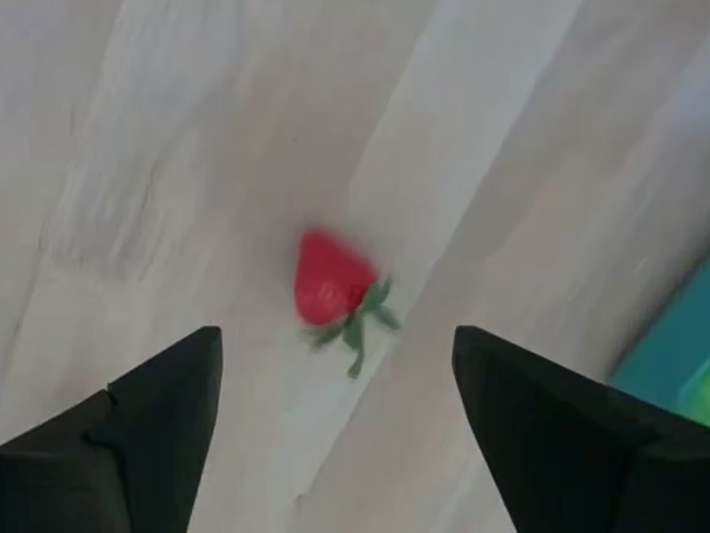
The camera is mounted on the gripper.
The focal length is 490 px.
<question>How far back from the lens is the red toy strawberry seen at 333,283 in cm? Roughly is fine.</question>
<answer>16 centimeters</answer>
